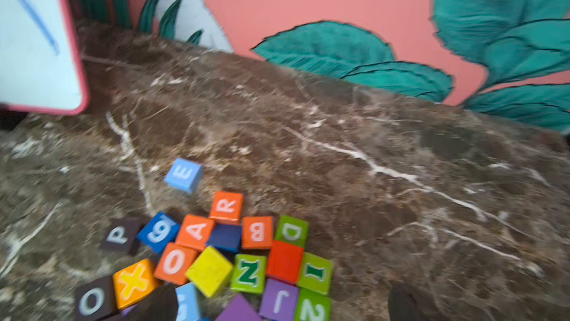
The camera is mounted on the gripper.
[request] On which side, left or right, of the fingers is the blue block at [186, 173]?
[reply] left
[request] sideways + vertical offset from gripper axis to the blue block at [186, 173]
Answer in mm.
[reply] left 107 mm; down 39 mm
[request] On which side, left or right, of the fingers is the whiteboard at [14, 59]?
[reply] left
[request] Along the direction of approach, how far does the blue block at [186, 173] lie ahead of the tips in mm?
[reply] 171 mm
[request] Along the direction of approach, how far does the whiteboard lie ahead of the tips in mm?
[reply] 222 mm
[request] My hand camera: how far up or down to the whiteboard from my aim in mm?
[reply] up 69 mm
